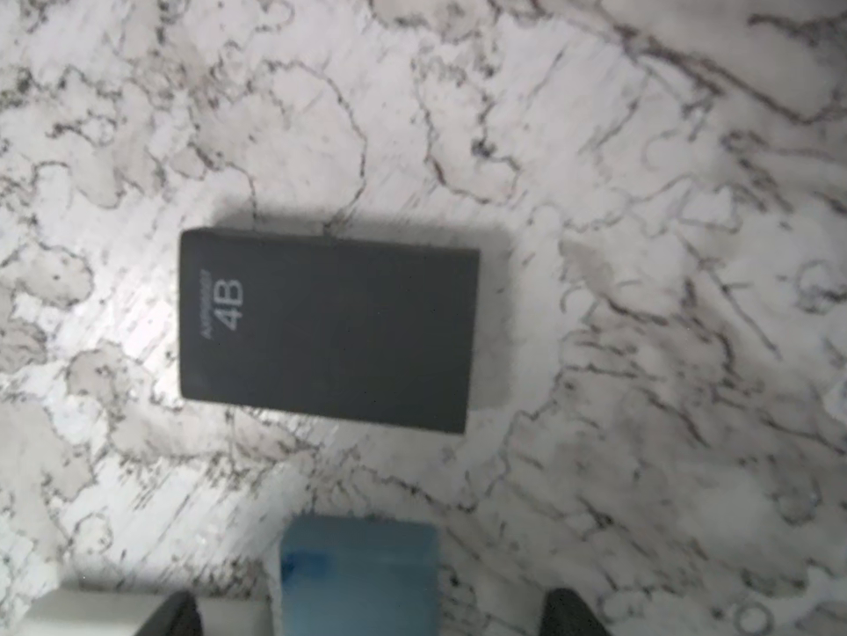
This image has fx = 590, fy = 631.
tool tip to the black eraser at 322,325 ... 0.048 m.
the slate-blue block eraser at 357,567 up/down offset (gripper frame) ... Up 0.010 m.
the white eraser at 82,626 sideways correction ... Left 0.052 m.
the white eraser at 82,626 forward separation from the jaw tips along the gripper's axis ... 0.006 m.
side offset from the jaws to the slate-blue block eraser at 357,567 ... Left 0.003 m.
